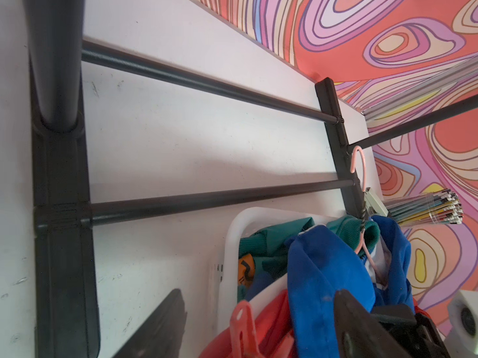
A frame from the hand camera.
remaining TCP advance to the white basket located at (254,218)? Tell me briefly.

Estimated 0.112 meters.

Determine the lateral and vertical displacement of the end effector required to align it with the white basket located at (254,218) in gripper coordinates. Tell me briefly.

Go 0.002 meters to the left and 0.043 meters down.

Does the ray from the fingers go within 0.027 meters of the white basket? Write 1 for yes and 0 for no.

0

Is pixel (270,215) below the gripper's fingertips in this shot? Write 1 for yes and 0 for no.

0.

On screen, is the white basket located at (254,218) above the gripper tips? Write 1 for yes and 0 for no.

1.

